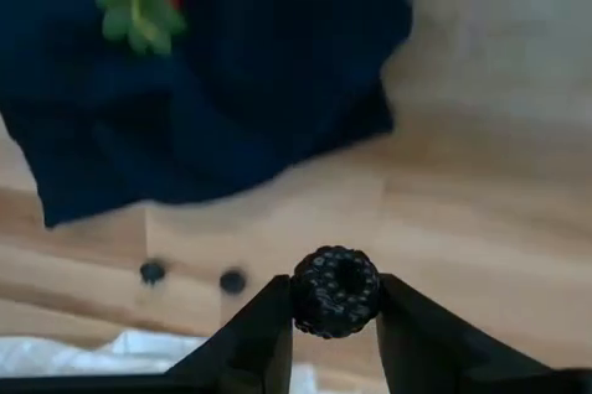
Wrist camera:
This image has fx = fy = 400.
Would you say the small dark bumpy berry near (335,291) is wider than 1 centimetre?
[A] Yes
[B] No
A
